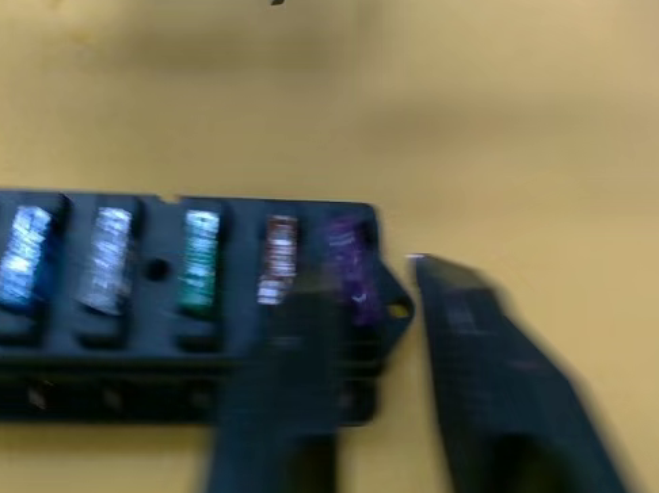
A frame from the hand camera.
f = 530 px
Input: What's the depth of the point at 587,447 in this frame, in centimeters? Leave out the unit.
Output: 6.2
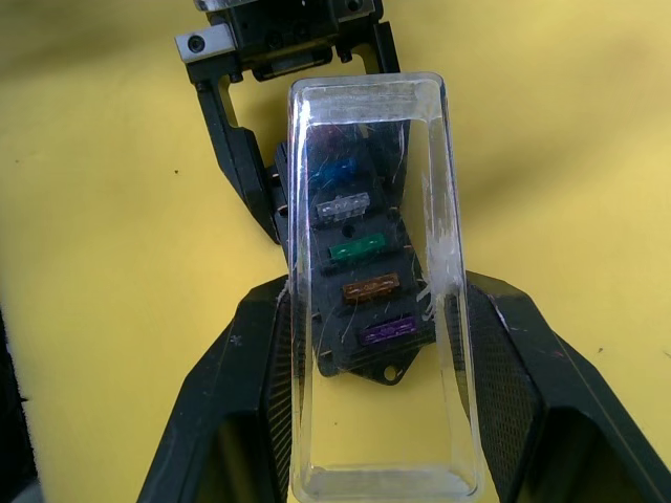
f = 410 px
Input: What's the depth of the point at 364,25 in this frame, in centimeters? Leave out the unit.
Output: 15.8
